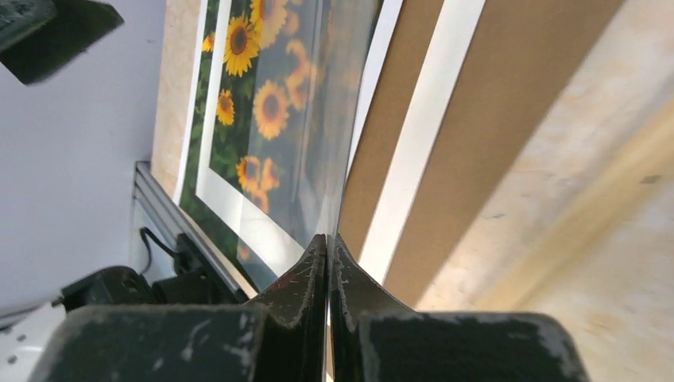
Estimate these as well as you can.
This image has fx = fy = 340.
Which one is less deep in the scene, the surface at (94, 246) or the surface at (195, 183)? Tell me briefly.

Closer: the surface at (195, 183)

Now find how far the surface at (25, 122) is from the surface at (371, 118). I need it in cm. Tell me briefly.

About 52.9 centimetres, straight-line.

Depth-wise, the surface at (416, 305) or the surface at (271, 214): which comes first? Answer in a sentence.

The surface at (416, 305) is in front.

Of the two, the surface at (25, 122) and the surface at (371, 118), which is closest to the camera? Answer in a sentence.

That's the surface at (371, 118).

